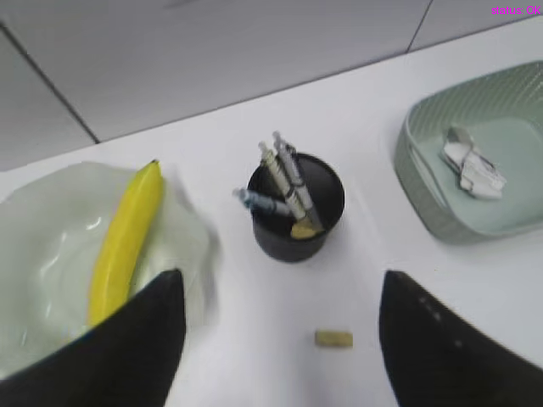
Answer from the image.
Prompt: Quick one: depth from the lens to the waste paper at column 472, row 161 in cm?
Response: approx. 44.3 cm

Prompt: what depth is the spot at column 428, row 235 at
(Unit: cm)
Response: approx. 43.6 cm

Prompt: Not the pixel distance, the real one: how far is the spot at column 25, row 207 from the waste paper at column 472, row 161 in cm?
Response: approx. 45.0 cm

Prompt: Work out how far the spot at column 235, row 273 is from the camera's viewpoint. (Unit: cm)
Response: approx. 42.3 cm

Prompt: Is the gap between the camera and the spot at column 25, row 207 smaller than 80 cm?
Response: yes

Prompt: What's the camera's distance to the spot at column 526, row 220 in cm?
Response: approx. 43.9 cm

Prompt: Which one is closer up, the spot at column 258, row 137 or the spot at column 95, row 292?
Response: the spot at column 95, row 292

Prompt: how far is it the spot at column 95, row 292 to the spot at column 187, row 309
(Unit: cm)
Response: approx. 8.6 cm

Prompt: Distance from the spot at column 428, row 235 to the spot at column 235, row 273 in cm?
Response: approx. 20.3 cm

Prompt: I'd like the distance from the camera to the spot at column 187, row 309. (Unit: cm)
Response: approx. 37.3 cm

